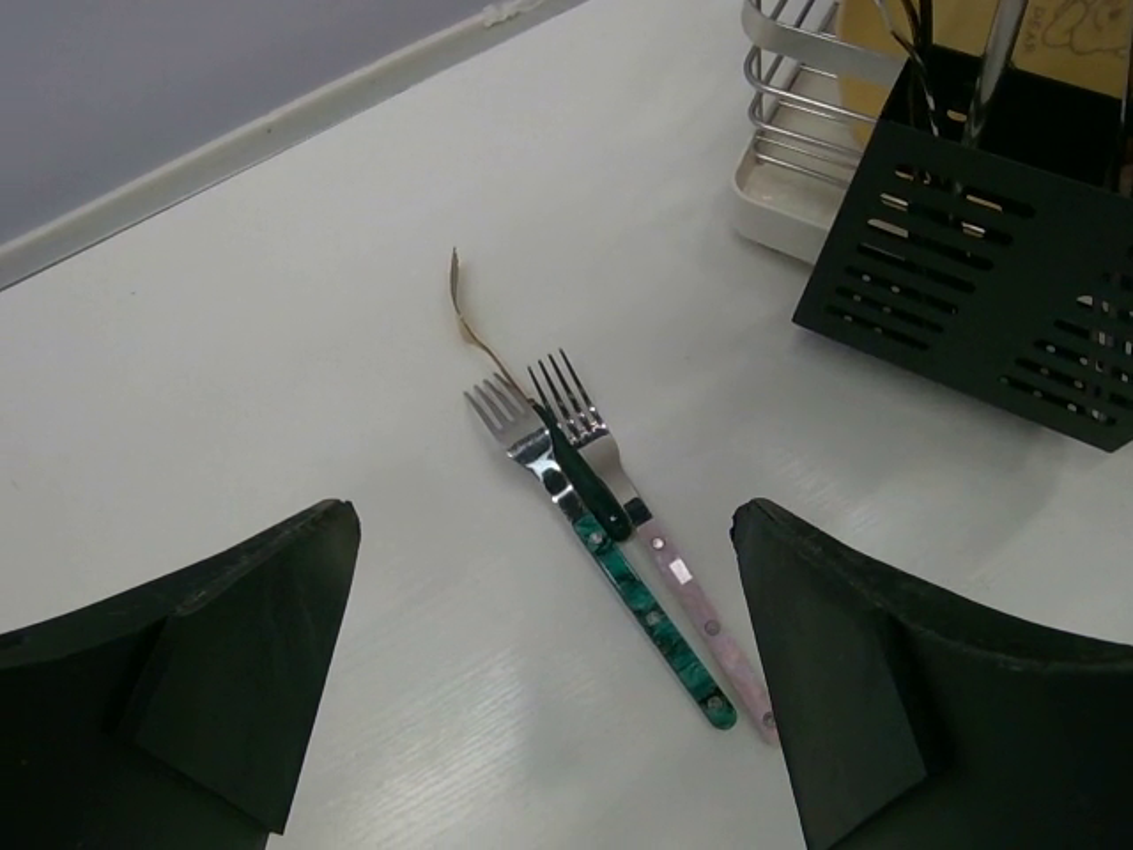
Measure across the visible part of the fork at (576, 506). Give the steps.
Physical size: about 20.8 cm
Opposite edges: (483, 383), (737, 717)
Size in the image = sqrt((737 - 483)^2 + (717 - 383)^2) = 420 px
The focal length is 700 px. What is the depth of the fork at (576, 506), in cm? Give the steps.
Distance from the camera = focal length * physical size / size in the image = 700 * 20.8 / 420 = 34.7 cm
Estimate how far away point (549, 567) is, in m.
0.339
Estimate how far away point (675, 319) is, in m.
0.385
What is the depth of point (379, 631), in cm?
33.3
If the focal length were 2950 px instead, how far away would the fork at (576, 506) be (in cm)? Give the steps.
Distance from the camera = focal length * physical size / size in the image = 2950 * 20.8 / 420 = 146.1 cm
